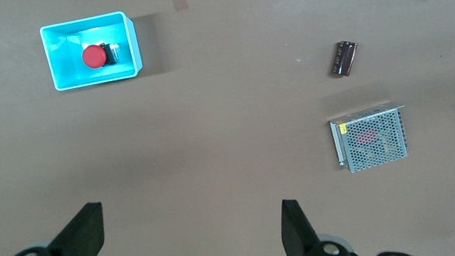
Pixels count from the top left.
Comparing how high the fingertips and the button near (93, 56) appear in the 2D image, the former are lower.
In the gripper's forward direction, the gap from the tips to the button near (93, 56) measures 13.3 in.
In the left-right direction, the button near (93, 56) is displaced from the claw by 7.3 in to the left.
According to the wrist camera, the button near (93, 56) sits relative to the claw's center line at 3.7 in up.
